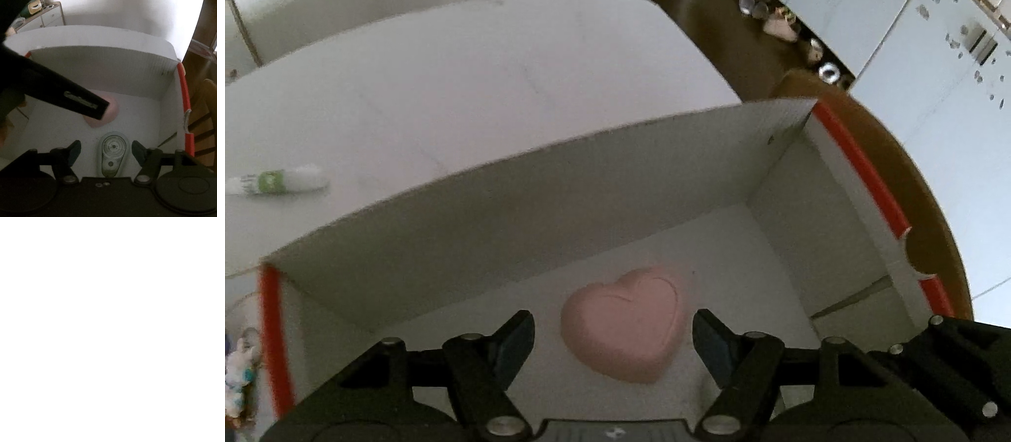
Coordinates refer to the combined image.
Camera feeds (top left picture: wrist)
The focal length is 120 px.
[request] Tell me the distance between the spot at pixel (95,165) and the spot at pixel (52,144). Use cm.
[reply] 9.0 cm.
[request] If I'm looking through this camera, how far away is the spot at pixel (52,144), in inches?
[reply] 8.3 in.
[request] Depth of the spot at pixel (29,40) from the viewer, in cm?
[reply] 44.8 cm.
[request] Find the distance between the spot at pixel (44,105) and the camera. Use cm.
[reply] 25.1 cm.
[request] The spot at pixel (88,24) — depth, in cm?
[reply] 99.7 cm.
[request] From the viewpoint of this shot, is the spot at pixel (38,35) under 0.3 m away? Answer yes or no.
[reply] No.
